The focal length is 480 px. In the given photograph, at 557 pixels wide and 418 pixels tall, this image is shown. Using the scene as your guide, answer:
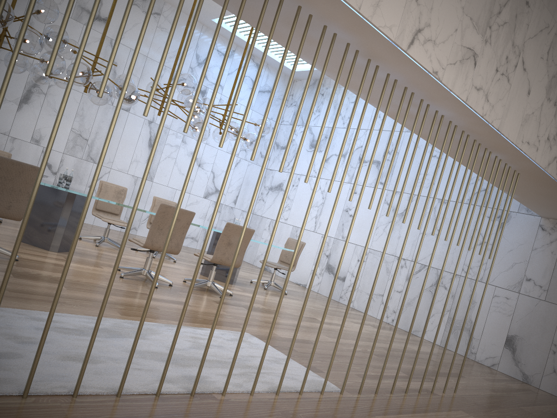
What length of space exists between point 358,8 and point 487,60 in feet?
5.18

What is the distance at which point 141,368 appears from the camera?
10.0 feet

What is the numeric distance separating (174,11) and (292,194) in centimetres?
490

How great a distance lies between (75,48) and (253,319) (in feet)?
14.1

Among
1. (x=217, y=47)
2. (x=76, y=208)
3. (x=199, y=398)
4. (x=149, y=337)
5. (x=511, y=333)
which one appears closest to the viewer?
(x=199, y=398)

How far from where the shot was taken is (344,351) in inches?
215

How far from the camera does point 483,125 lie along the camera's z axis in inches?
166

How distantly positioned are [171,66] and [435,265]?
6947 mm

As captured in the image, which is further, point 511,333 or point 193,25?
point 511,333

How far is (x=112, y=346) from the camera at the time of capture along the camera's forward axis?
327cm

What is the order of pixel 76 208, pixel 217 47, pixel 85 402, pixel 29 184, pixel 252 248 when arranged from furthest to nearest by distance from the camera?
1. pixel 252 248
2. pixel 217 47
3. pixel 76 208
4. pixel 29 184
5. pixel 85 402

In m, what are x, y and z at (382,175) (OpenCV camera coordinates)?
(2.16, -0.69, 10.02)

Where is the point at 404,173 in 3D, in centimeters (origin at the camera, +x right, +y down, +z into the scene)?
(253, -71, 963)

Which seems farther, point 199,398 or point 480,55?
point 480,55

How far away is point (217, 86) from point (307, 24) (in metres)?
0.78

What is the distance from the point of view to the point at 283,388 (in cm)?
352

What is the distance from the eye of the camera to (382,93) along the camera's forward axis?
140 inches

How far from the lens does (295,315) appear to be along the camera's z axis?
680 centimetres

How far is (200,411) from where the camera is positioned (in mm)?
2740

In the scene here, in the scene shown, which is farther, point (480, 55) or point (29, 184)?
point (29, 184)

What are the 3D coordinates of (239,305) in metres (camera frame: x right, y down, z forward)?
(-0.51, 1.26, 6.28)

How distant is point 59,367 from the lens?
269 cm

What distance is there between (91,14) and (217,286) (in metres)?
4.94
